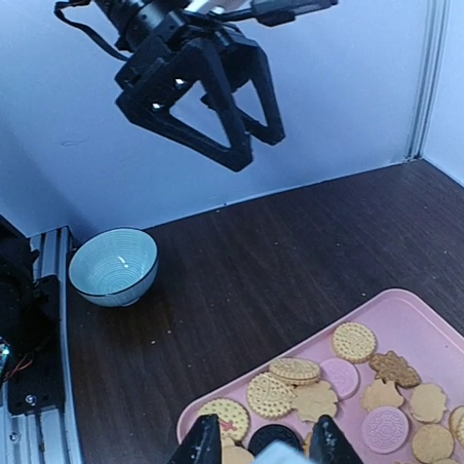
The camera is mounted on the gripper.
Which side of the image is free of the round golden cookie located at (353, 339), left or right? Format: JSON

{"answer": "left"}

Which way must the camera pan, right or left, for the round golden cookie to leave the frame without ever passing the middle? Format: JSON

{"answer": "left"}

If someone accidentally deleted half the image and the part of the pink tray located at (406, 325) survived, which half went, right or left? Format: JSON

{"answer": "left"}

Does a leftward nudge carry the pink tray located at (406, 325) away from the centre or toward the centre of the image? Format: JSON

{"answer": "toward the centre"}

